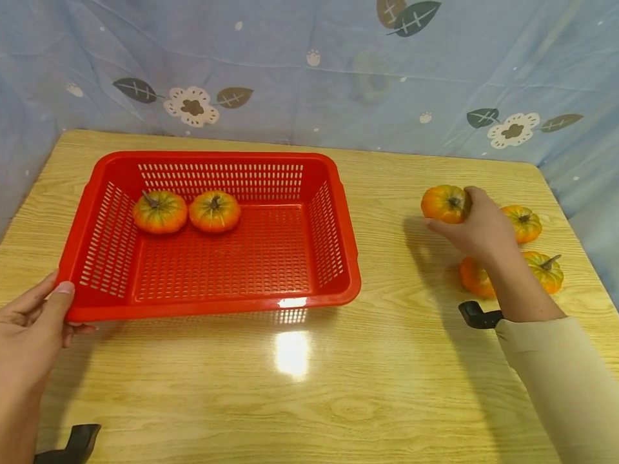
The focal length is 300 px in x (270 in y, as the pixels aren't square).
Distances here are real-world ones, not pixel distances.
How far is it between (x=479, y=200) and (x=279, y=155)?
0.963 ft

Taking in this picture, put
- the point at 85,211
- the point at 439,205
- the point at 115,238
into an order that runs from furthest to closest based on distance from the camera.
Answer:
the point at 439,205 → the point at 115,238 → the point at 85,211

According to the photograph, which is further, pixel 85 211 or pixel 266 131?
pixel 266 131

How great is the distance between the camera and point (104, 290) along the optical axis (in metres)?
0.373

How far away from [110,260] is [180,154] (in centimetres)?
19.1

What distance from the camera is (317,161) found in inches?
18.46

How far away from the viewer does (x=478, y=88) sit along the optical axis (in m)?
0.521

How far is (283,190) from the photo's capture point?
0.543m

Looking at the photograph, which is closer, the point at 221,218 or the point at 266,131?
the point at 221,218

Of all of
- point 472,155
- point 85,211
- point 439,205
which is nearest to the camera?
point 85,211

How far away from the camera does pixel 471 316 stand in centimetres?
40.8

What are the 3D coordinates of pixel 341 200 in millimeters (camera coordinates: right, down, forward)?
(45, -49, 434)

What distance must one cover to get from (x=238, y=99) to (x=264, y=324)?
0.420 metres

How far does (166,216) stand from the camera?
0.441 m

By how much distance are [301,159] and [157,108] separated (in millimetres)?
300

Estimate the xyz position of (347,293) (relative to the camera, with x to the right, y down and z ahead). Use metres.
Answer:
(0.045, 0.082, 0.362)

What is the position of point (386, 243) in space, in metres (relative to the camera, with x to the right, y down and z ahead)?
(0.135, 0.021, 0.532)

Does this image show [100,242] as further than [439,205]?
No

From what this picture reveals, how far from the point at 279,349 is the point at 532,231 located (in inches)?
18.62

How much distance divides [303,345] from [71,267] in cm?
30.7

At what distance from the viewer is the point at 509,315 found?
356 mm

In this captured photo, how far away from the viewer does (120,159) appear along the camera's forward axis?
42.2 cm

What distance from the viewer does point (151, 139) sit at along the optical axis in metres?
0.584
